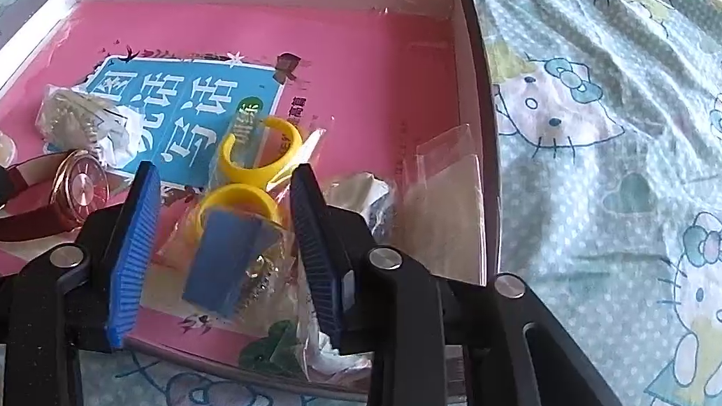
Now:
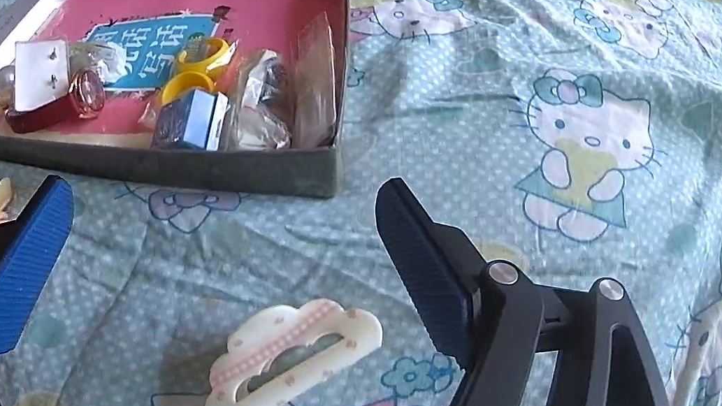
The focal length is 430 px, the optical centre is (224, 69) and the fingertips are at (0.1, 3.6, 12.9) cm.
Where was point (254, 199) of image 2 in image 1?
out of view
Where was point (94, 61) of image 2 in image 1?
[94, 138]
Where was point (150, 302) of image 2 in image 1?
out of view
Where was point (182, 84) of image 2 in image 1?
[229, 205]
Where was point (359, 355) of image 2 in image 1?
out of view
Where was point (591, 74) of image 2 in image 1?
out of view
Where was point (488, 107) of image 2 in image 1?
[636, 272]
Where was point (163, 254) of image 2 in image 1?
out of view
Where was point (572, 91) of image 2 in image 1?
[715, 246]
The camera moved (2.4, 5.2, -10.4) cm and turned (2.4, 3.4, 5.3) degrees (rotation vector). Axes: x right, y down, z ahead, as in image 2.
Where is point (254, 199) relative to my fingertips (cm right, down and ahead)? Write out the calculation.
Same point in image 1: out of view, so can't triangulate
Estimated depth ~ 21.2 cm
Right of the camera ~ 1.6 cm
Down from the camera ~ 6.6 cm
Offset = (right, down, depth) - fingertips = (1.6, 6.6, 21.2) - (0.1, 3.6, 12.9) = (1.5, 3.0, 8.3) cm
Would closing now pinch that exact spot? no
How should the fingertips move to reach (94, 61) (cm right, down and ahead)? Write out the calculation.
Same point in image 1: (94, 138)
Lens distortion: small
With the camera's turn undone = (94, 138) rotated by (-2.4, -3.4, -5.3) degrees = (72, 171)
Parallax in y = 171 - 61 = 110 px
Pixels from centre = 171 - 69 = 102 px
Depth = (focal length * move down - pixels from centre * move ahead) / parallax = (430 * 5.2 - 102 * (-10.4)) / 110 = (2236 - (-1060.8)) / 110 = 3296.8 / 110 = 30.0 cm
Right of the camera ~ -9.3 cm
Down from the camera ~ -0.6 cm
Offset = (right, down, depth) - fingertips = (-9.3, -0.6, 30.0) - (0.1, 3.6, 12.9) = (-9.4, -4.2, 17.1) cm
Would closing now pinch that exact spot? no
